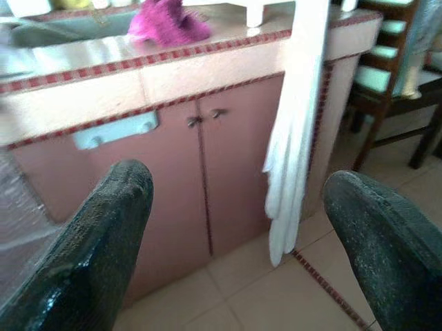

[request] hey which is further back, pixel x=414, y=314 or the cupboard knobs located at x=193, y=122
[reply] The cupboard knobs located at x=193, y=122
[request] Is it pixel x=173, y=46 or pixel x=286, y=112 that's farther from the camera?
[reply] Pixel x=286, y=112
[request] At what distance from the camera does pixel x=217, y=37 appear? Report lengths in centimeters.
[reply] 49.9 centimeters
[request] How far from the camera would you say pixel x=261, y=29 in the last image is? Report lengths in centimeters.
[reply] 53.3 centimeters
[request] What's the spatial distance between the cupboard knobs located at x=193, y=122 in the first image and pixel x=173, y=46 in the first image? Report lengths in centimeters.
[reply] 16.7 centimeters
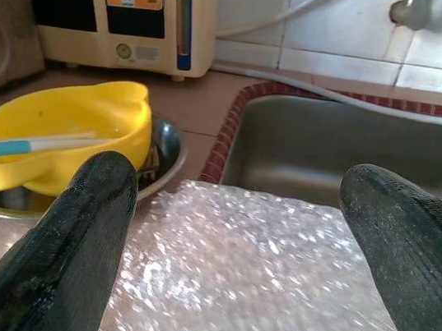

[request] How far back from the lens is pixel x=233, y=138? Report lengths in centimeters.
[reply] 36.7 centimeters
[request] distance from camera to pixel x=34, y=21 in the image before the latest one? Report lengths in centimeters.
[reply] 70.4 centimeters
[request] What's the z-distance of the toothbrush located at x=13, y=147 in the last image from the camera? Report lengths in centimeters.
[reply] 17.8 centimeters
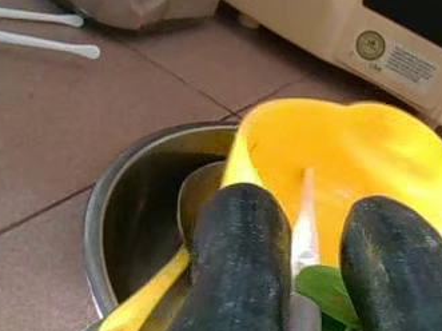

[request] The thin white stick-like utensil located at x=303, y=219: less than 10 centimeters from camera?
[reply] Nope
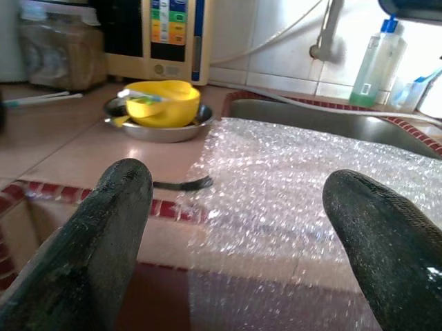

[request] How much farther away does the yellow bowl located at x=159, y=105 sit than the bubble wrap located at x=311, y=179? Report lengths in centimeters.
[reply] 6.0 centimeters
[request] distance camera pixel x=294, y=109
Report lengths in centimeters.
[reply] 67.4 centimeters
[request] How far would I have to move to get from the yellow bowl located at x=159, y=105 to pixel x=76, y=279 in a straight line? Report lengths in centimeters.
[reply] 31.6 centimeters
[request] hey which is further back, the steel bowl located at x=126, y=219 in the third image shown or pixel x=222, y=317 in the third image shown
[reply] The steel bowl located at x=126, y=219 in the third image shown
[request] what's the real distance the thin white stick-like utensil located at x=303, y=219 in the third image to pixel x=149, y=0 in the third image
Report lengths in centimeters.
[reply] 17.7 centimeters
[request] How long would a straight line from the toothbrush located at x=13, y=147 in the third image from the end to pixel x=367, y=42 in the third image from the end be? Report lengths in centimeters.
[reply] 50.5 centimeters
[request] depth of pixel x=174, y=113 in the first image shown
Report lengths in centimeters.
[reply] 55.8 centimeters
